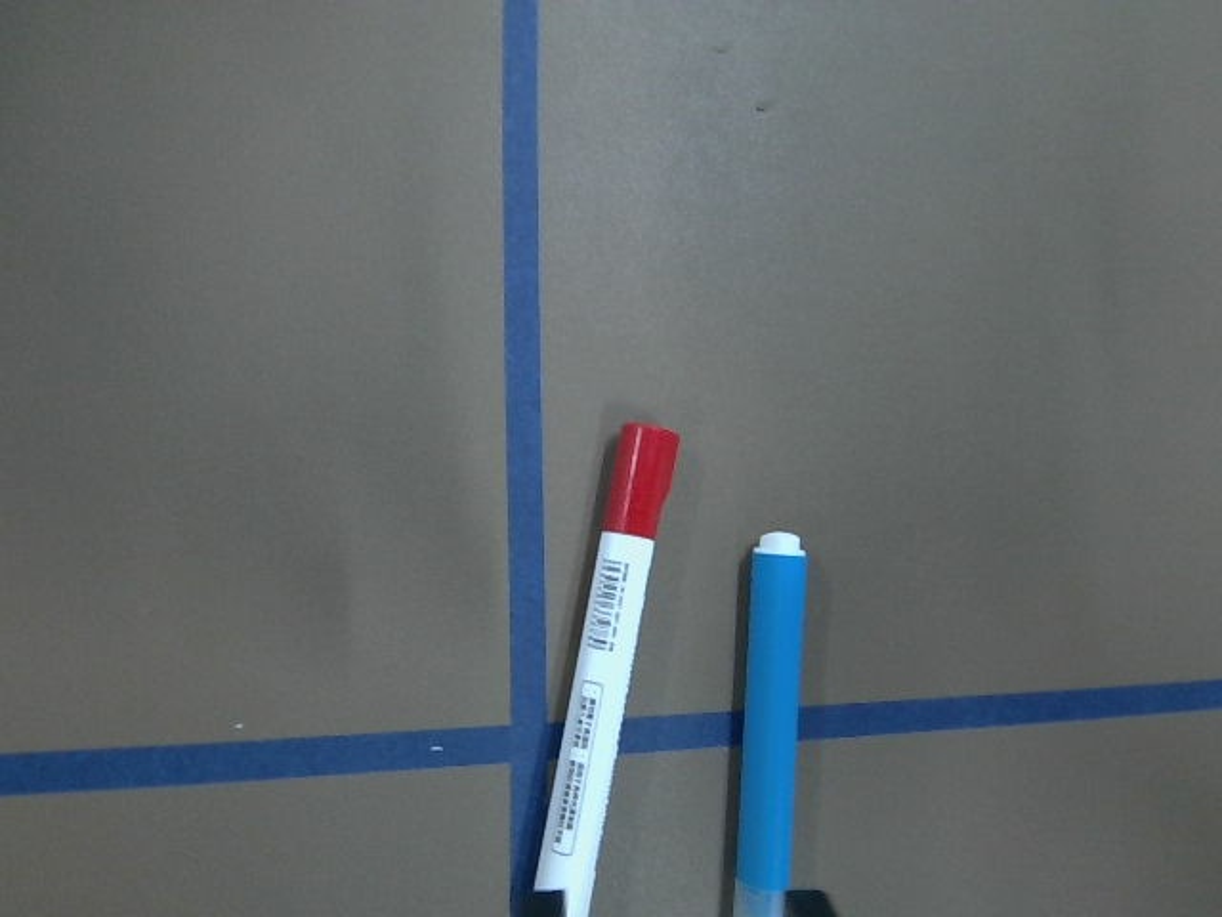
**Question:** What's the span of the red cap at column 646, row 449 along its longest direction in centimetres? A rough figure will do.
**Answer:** 3 centimeters

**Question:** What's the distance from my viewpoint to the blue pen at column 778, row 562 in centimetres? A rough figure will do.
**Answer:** 25 centimeters

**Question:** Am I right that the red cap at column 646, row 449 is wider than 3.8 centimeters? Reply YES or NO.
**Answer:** NO

